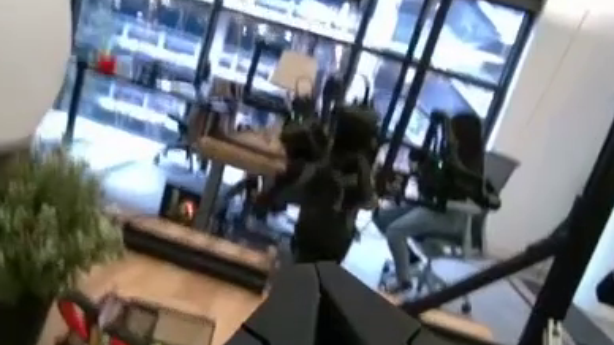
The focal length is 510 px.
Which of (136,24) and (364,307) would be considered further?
(136,24)

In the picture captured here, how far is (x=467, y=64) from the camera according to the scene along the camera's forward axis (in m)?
5.339

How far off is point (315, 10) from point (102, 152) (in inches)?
97.98

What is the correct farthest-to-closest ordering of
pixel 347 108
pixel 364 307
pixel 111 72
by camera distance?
pixel 111 72 > pixel 347 108 > pixel 364 307

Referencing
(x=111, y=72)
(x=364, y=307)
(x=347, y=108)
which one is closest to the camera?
(x=364, y=307)

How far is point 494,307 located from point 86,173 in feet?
14.066

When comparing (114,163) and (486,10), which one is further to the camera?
(486,10)

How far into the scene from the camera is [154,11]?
5.054 meters

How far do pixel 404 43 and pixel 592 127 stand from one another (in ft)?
6.546

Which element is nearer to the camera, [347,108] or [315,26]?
[347,108]

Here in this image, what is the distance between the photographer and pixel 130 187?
400.1cm

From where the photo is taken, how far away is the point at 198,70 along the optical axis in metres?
5.071

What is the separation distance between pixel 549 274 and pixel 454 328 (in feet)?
0.603

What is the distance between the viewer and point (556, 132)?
522.2 cm

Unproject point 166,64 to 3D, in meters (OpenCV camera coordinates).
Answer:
(-1.388, -1.068, 5.029)

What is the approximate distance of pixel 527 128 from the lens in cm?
526.0

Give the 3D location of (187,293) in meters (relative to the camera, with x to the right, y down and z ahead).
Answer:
(-0.177, 0.178, 0.737)

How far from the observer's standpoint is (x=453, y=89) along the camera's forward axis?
211.62 inches

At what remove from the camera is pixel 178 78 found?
16.434 ft

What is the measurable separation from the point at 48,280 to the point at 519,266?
658 mm

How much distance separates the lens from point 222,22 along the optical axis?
5.127m

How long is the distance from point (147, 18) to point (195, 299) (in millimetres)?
4870

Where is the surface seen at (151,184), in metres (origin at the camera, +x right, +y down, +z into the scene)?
(-1.330, 0.101, 4.282)
